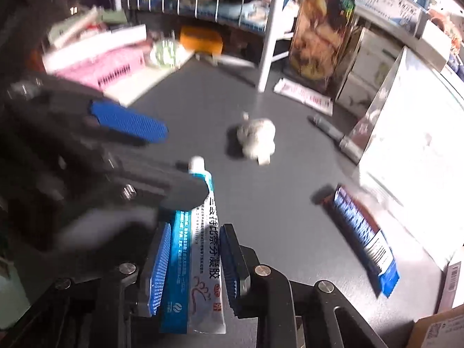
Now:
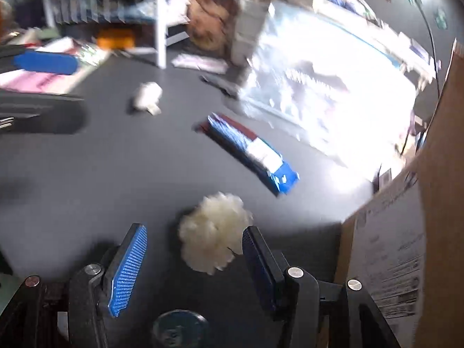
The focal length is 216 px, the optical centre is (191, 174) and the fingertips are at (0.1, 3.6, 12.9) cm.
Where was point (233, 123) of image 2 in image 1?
[358, 205]
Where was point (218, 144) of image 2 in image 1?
[335, 226]
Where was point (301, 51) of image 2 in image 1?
[424, 121]
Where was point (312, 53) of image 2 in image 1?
[432, 124]
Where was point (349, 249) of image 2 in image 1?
out of view
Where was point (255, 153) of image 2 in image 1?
[373, 249]
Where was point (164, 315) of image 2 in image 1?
out of view
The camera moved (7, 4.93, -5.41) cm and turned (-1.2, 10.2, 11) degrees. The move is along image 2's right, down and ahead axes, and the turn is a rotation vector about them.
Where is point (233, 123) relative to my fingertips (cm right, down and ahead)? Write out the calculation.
Same point in image 1: (358, 205)
Lens distortion: too large to triangulate
Depth by eye ≈ 21.7 cm
Right of the camera ≈ 4.3 cm
Down from the camera ≈ -5.4 cm
Offset = (right, down, depth) - fingertips = (4.3, -5.4, 21.7) - (0.1, 3.6, 12.9) = (4.2, -9.0, 8.8) cm
Would the fingertips close on that exact spot? no
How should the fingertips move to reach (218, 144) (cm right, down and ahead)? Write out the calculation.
Same point in image 1: (335, 226)
Lens distortion: too large to triangulate
Depth by eye ≈ 22.1 cm
Right of the camera = (x - centre x) × depth / focal length = (218 - 191) × 22.1 / 216 = 2.8 cm
Down from the camera = (y - centre y) × depth / focal length = (144 - 174) × 22.1 / 216 = -3.1 cm
Offset = (right, down, depth) - fingertips = (2.8, -3.1, 22.1) - (0.1, 3.6, 12.9) = (2.7, -6.7, 9.2) cm
Would the fingertips close on that exact spot? no
